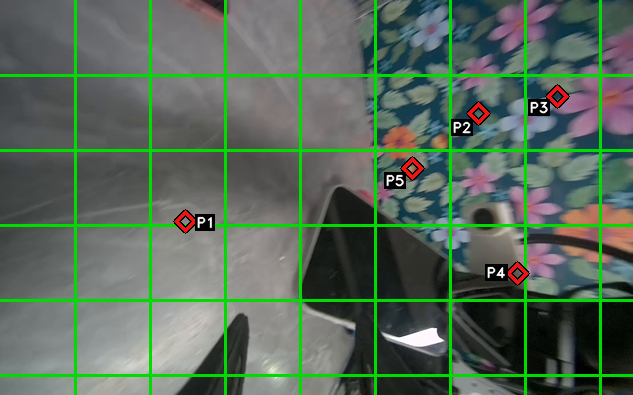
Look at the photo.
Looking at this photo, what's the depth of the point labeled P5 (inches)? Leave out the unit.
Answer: 25.5
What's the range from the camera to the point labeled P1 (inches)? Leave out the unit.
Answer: 6.8
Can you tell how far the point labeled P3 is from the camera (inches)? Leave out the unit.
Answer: 18.5
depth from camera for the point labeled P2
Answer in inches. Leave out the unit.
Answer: 21.5
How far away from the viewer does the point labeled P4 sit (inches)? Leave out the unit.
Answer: 7.6
